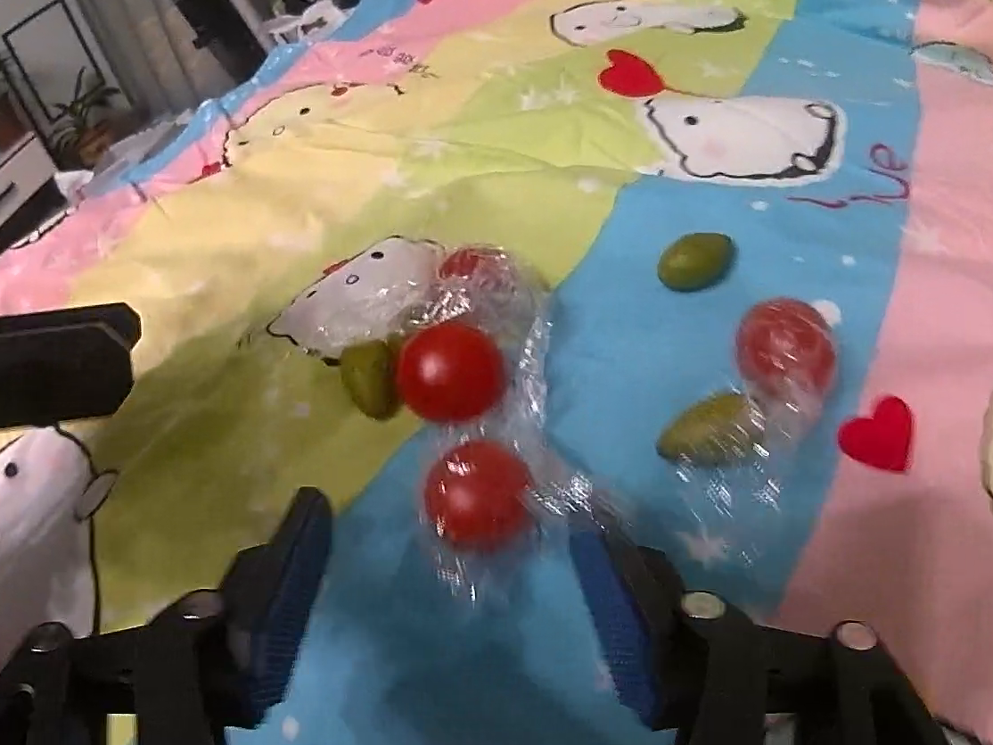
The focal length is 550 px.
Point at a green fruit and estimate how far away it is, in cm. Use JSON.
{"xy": [371, 379], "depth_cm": 18.0}
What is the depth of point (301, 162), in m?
0.30
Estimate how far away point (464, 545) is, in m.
0.13
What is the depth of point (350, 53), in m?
0.43
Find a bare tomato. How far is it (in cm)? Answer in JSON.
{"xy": [452, 371], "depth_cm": 16.1}
